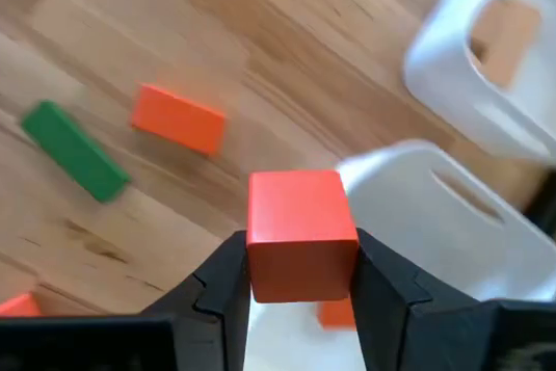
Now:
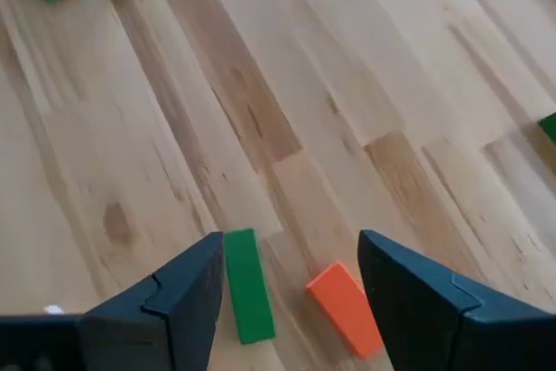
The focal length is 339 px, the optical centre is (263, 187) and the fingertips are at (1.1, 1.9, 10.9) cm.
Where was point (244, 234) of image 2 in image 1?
[43, 110]
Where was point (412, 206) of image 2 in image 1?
out of view
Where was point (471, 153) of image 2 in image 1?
out of view
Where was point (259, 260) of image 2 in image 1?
[74, 129]
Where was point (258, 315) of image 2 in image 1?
[100, 172]
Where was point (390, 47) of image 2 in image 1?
out of view
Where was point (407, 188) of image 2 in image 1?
out of view
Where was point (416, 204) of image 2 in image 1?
out of view
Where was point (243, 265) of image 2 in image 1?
[59, 139]
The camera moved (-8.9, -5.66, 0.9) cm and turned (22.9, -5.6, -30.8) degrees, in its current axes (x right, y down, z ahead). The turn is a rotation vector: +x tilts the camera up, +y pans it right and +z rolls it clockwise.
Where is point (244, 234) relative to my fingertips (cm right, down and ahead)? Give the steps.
Same point in image 1: (43, 110)
Lens distortion: small
Corrected for the turn = (43, 110) rotated by (-22.9, 5.6, 30.8) degrees = (127, 159)
Parallax in x = 127 − 244 = -117 px
Pixels from centre = 127 − 263 = -136 px
Depth = (focal length × move right − pixels from centre × move ahead) ÷ parallax = (339 × (-8.9) − (-136) × 0.9) ÷ (-117) = (-3017.1 − (-122.4)) ÷ (-117) = -2894.7 ÷ (-117) = 24.7 cm
Right of the camera = (x − centre x) × depth ÷ focal length = (244 − 263) × 24.7 ÷ 339 = -1.4 cm
Down from the camera = (y − centre y) × depth ÷ focal length = (234 − 187) × 24.7 ÷ 339 = 3.4 cm
From the fingertips = (right, down, depth) − fingertips = (-1.4, 3.4, 24.7) − (1.1, 1.9, 10.9) = (-2.5, 1.5, 13.8) cm
Is that point where the fingertips would close? no
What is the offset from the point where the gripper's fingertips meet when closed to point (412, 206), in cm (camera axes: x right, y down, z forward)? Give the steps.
Same point in image 1: out of view, so can't triangulate
Depth by eye ≈ 26.4 cm
Right of the camera = (x − centre x) × depth ÷ focal length = (412 − 263) × 26.4 ÷ 339 = 11.6 cm
Down from the camera = (y − centre y) × depth ÷ focal length = (206 − 187) × 26.4 ÷ 339 = 1.5 cm
From the fingertips = (right, down, depth) − fingertips = (11.6, 1.5, 26.4) − (1.1, 1.9, 10.9) = (10.5, -0.4, 15.5) cm
Is that point where the fingertips would close? no
